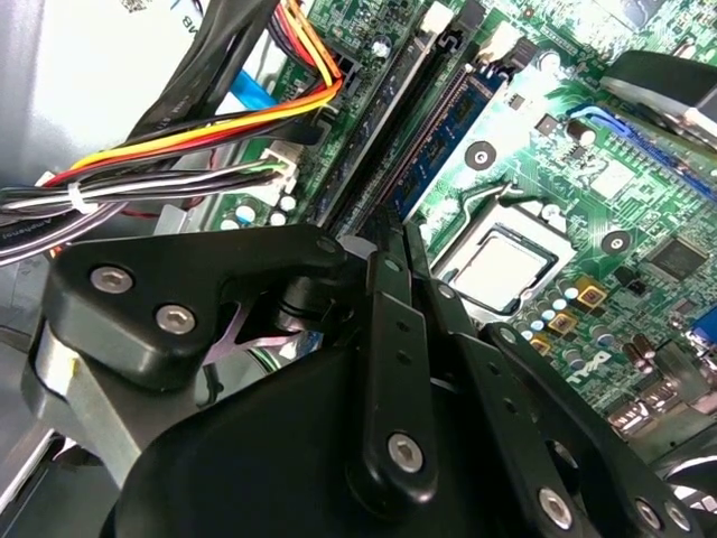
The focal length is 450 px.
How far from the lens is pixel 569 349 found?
22.5cm

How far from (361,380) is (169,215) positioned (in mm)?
149

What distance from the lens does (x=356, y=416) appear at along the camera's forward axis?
71 millimetres

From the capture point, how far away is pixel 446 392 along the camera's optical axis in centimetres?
9.4

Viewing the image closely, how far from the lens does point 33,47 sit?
172 millimetres

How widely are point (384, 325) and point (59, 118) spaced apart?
0.179 meters

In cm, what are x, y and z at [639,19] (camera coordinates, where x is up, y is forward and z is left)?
(8.1, 14.5, -9.3)

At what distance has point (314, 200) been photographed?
177 mm

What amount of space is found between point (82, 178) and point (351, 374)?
3.75 inches

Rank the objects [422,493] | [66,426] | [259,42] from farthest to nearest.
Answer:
[259,42] → [66,426] → [422,493]

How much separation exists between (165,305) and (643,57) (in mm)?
133

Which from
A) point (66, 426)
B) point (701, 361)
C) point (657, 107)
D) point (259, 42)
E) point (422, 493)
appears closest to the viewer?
point (422, 493)

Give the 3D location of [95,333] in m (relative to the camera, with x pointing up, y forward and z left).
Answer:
(-0.011, 0.069, 0.041)

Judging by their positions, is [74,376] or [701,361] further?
[701,361]

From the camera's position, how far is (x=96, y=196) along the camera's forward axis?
4.84 inches

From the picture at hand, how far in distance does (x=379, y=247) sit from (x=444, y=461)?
79 mm

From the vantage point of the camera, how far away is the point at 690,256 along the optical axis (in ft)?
0.630

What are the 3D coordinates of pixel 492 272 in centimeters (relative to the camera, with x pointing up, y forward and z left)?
(-0.3, 19.5, -5.9)

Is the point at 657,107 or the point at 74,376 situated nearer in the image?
the point at 74,376

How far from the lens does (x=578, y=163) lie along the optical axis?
0.172 metres

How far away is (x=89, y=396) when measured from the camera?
71 mm

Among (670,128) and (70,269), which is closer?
(70,269)

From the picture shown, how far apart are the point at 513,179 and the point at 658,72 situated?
0.070 m
